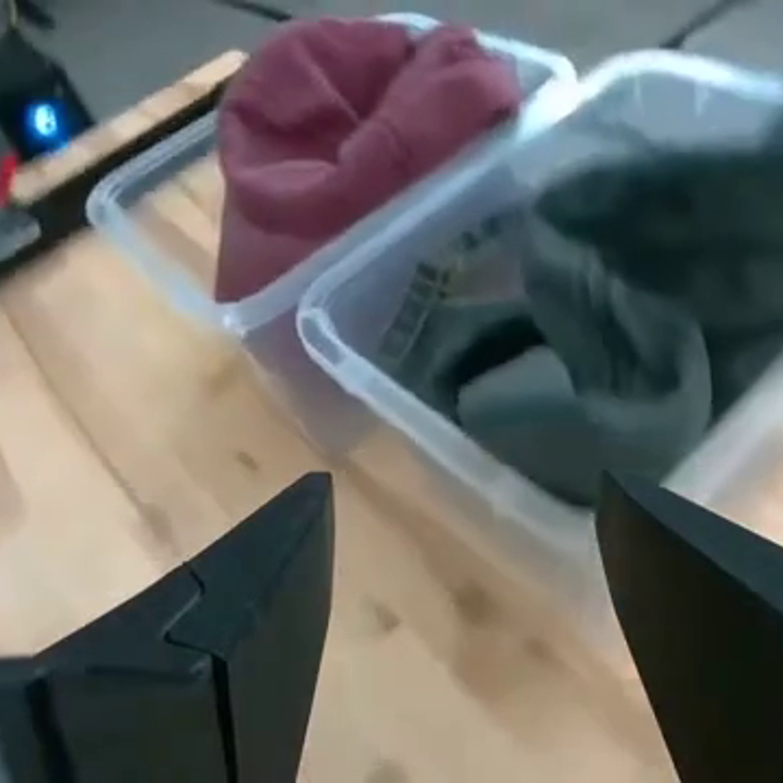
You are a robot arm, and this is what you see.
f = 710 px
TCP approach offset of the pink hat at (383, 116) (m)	0.297
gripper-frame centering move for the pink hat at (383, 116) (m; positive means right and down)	-0.026, -0.058
